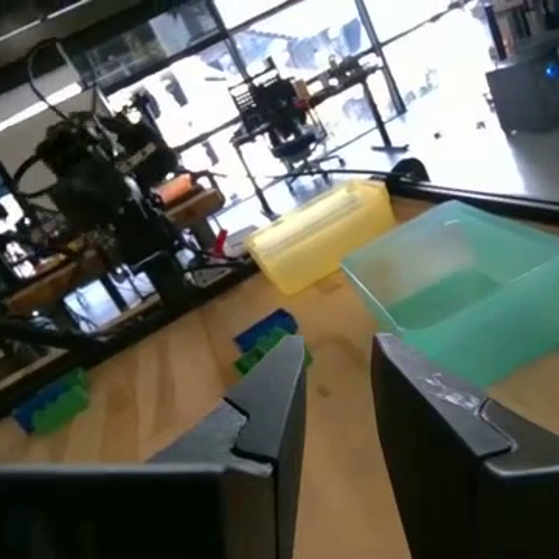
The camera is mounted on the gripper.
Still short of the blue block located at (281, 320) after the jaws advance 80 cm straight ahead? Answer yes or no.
No.
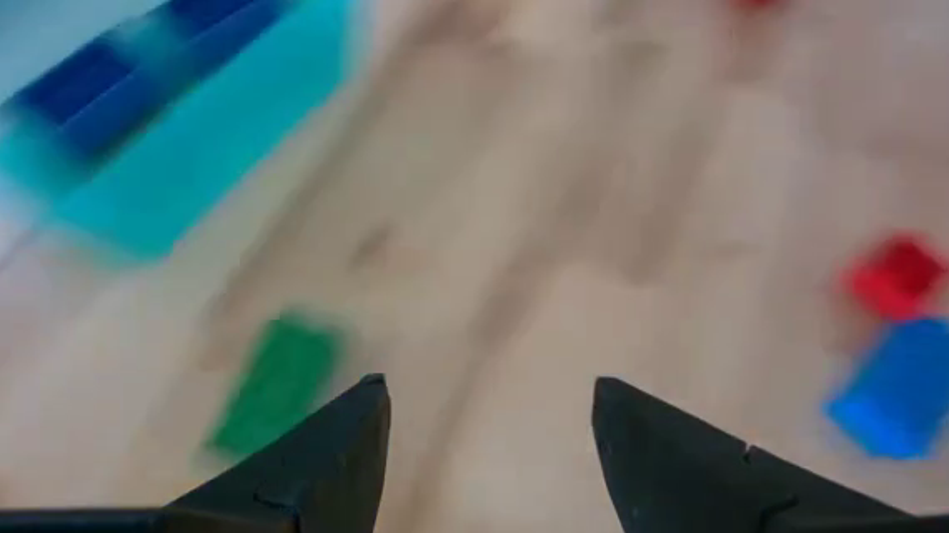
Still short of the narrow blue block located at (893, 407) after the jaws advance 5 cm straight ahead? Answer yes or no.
Yes.
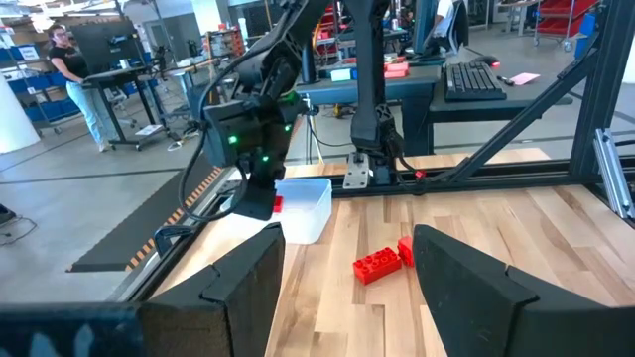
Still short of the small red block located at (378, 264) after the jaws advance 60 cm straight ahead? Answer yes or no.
No.
